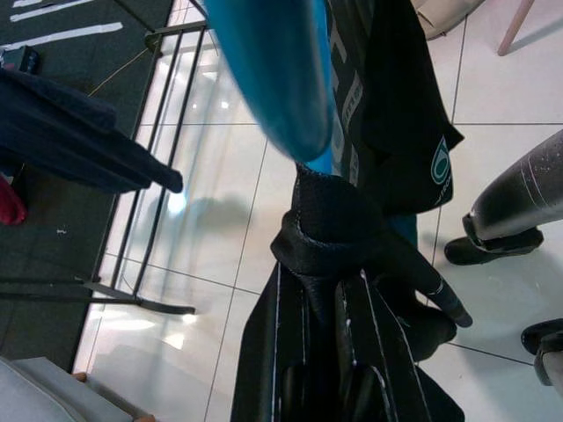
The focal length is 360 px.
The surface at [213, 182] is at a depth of 120.3 cm.
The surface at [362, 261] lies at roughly 8.3 cm from the camera.
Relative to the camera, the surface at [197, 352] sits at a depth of 107.8 cm.
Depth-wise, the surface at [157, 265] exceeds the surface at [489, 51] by 25.3 cm.
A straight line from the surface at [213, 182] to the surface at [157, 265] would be 34.3 cm long.
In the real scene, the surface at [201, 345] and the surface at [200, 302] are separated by 12.9 cm, point to point.
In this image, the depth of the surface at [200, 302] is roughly 111.4 cm.
